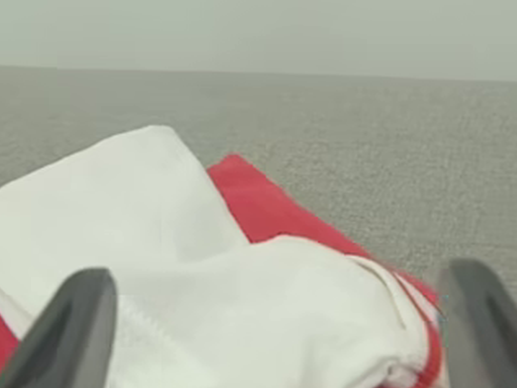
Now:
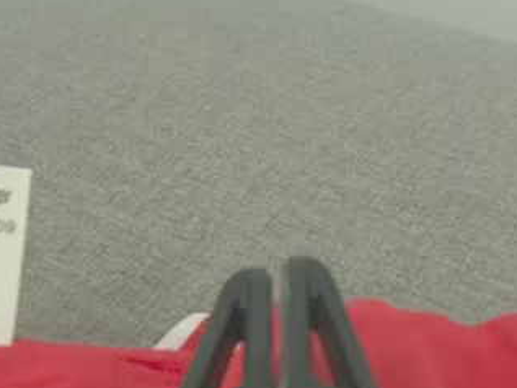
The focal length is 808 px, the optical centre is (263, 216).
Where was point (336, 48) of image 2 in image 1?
[213, 84]
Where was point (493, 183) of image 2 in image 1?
[329, 125]
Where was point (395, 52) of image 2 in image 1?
[252, 80]
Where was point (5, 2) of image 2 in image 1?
out of view
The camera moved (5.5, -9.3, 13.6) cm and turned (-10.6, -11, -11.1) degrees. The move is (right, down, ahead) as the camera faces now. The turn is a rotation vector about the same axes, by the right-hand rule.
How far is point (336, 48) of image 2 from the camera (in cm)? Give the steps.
In image 1: (213, 84)
Lens distortion: small
Without the rotation = (213, 84) rotated by (10.6, 11, 11.1) degrees = (413, -70)
Shift in y = -70 - 48 = -118 px
Pixels from centre = -70 - 216 = -286 px
Depth = (focal length * move down - pixels from centre * move ahead) / shift = (808 * (-9.3) - (-286) * 13.6) / (-118) = (-7514.4 - (-3889.6)) / (-118) = -3624.8 / (-118) = 30.7 cm
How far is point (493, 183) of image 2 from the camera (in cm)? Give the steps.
In image 1: (329, 125)
Lens distortion: small
Without the rotation = (329, 125) rotated by (10.6, 11, 11.1) degrees = (528, -6)
Shift in y = -6 - 183 = -189 px
Pixels from centre = -6 - 216 = -222 px
Depth = (focal length * move down - pixels from centre * move ahead) / shift = (808 * (-9.3) - (-222) * 13.6) / (-189) = (-7514.4 - (-3019.2)) / (-189) = -4495.2 / (-189) = 23.8 cm
